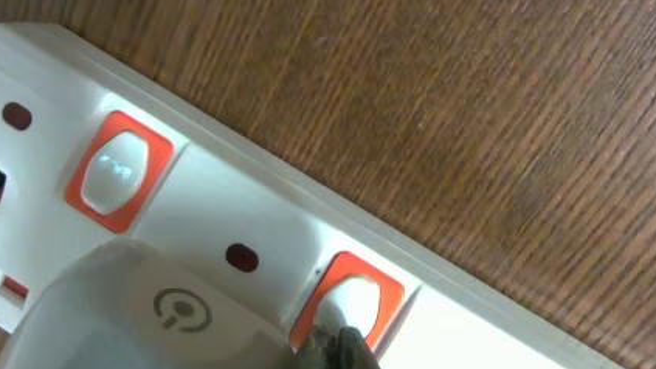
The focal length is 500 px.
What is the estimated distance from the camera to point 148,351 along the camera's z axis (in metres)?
0.075

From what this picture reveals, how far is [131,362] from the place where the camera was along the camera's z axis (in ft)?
0.243

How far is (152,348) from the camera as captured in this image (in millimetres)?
75

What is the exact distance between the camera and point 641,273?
10.7 cm

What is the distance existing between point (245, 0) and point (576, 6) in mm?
69

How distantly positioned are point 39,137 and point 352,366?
78mm

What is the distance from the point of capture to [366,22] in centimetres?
10.6

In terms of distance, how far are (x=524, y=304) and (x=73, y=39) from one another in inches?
4.77

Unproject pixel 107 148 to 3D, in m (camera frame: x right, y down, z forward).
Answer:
(-0.045, -0.007, 0.102)

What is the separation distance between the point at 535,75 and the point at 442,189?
0.031 meters

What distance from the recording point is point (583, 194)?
10.5 centimetres

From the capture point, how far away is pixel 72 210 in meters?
0.105

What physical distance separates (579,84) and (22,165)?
0.116 metres

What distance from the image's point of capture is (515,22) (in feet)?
0.325

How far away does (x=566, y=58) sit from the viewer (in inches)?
3.87

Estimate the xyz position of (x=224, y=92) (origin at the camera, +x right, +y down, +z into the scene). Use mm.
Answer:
(-24, -22, 118)

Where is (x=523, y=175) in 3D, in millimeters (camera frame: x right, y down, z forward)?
(42, -2, 107)

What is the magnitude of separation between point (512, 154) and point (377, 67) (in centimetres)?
3.4
